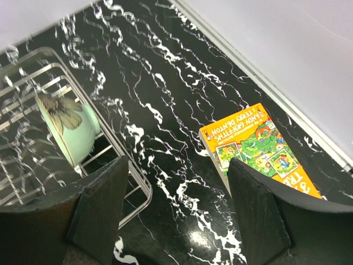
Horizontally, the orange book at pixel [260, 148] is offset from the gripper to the right.
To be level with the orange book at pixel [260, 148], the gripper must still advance 144 mm.
